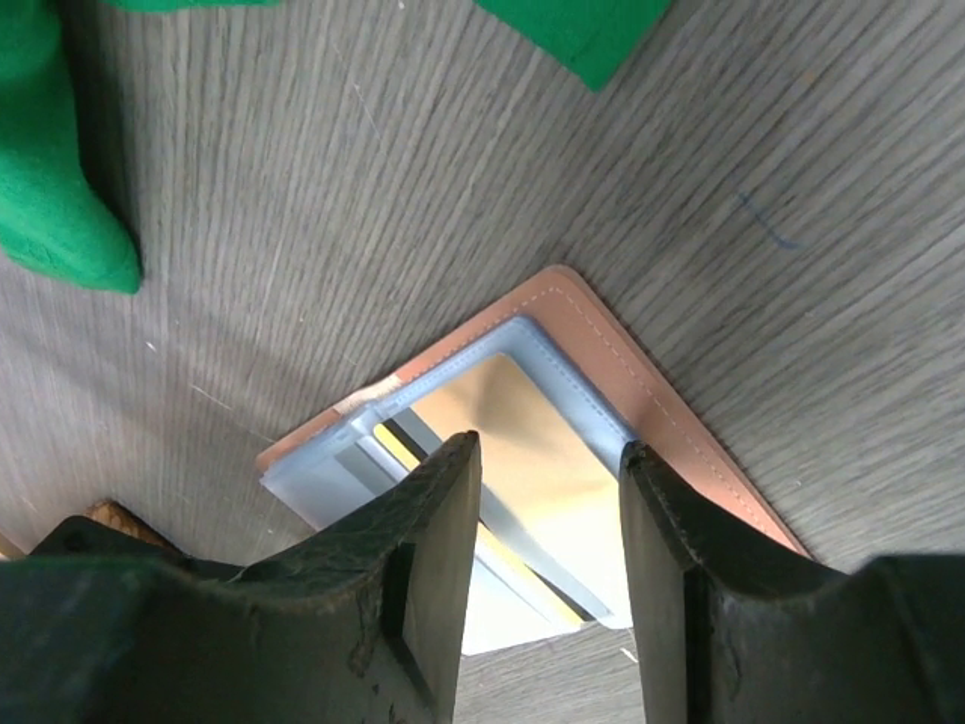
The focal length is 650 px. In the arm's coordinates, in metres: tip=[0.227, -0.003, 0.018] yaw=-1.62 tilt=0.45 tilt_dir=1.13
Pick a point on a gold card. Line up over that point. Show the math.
Gold card: at (533, 415)
Where the gripper would land: (553, 440)
Error right in the image ≈ -0.005 m
Error up in the image ≈ 0.006 m
Image right, in the arm's axes = (cos(yaw), sin(yaw)) = (cos(-1.62), sin(-1.62)) = (-0.049, -0.999)
Image up, in the arm's axes = (-sin(yaw), cos(yaw)) = (0.999, -0.049)
Move = error right * image right + error up * image up = -0.005 * (-0.049, -0.999) + 0.006 * (0.999, -0.049) = (0.006, 0.005) m
Goal = tip + move = (0.227, -0.003) + (0.006, 0.005) = (0.233, 0.002) m
Length of the move = sqrt(0.006^2 + 0.005^2) = 0.008 m
Lined up before moving (within 0.02 m)? 0.008 < 0.02, so yes
